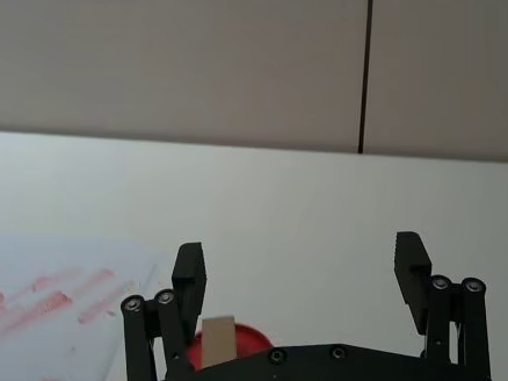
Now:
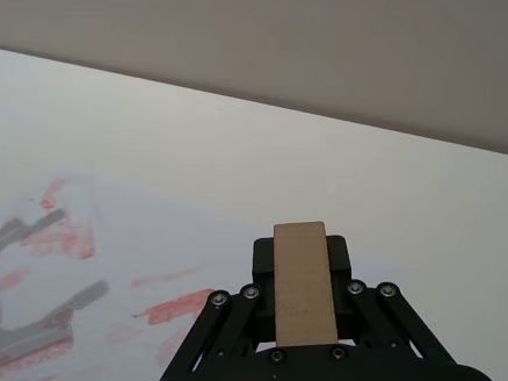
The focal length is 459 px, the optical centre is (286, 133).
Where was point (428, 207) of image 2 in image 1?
[191, 196]
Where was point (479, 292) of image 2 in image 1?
[221, 249]
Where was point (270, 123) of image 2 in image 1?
[63, 151]
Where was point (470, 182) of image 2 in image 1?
[225, 173]
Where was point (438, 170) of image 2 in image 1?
[203, 168]
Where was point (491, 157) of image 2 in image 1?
[243, 152]
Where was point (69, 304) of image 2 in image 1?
out of view
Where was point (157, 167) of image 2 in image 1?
out of view
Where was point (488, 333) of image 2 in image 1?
[224, 276]
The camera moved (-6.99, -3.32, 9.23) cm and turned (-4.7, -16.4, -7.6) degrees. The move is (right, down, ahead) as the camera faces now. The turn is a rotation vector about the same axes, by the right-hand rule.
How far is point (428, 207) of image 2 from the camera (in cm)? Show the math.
Match in image 1: (191, 196)
Lens distortion: small
Without the rotation = (191, 196) rotated by (4.7, 16.4, 7.6) degrees = (319, 153)
Parallax in x = 319 − 428 = -109 px
Pixels from centre = 319 − 286 = 33 px
Depth = (focal length × move right − pixels from centre × move ahead) ÷ parallax = (459 × (-6.99) − 33 × 9.23) ÷ (-109) = (-3208.41 − 304.59) ÷ (-109) = -3513 ÷ (-109) = 32.2 cm
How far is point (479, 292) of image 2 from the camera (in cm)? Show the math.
Match in image 1: (221, 249)
Lens distortion: small
Without the rotation = (221, 249) rotated by (4.7, 16.4, 7.6) degrees = (341, 208)
Parallax in x = 341 − 479 = -138 px
Pixels from centre = 341 − 286 = 55 px
Depth = (focal length × move right − pixels from centre × move ahead) ÷ parallax = (459 × (-6.99) − 55 × 9.23) ÷ (-138) = (-3208.41 − 507.65) ÷ (-138) = -3716.06 ÷ (-138) = 26.9 cm
